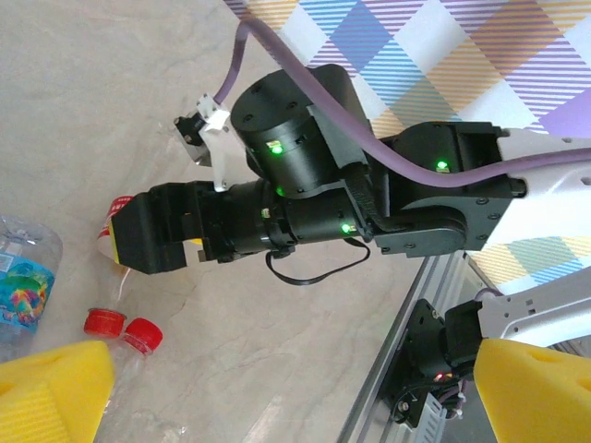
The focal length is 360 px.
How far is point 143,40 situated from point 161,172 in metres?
0.226

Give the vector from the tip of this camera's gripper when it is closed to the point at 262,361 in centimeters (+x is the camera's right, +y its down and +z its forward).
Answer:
(-3.2, 12.2, 31.7)

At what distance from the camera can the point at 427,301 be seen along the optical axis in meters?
0.605

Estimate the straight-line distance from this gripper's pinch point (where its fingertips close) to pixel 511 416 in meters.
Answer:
0.051

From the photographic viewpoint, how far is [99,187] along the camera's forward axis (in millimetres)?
393

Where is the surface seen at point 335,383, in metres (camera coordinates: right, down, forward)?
(0.057, 0.201, 0.451)

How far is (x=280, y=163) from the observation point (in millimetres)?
208

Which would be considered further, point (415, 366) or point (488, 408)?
point (415, 366)

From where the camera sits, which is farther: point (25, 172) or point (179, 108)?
point (179, 108)

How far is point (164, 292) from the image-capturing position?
15.11 inches

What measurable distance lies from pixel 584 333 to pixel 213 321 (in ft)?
1.254

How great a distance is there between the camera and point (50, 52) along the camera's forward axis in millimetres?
432

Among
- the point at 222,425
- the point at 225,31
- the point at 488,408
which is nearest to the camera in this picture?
the point at 488,408

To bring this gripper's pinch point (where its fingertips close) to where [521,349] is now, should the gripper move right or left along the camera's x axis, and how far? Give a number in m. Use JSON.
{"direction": "right", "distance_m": 0.051}

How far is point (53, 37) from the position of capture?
0.443m

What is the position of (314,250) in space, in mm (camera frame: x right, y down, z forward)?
(35, 41, 529)

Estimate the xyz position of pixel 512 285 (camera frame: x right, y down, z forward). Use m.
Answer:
(0.465, 0.132, 0.753)

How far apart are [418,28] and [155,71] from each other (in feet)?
1.418

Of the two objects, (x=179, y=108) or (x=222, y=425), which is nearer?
(x=222, y=425)

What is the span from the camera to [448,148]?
22.2cm

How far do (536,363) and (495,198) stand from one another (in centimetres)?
14.7

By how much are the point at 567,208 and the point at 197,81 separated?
497 millimetres

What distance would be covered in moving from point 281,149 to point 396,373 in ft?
1.370

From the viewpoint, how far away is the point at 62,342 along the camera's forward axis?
0.315 meters

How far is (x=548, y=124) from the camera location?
0.577 meters

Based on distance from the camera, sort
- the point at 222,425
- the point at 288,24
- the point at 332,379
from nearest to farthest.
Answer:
the point at 222,425
the point at 332,379
the point at 288,24

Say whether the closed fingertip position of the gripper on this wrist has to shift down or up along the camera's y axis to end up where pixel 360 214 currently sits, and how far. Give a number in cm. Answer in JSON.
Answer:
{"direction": "up", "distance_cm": 4.0}
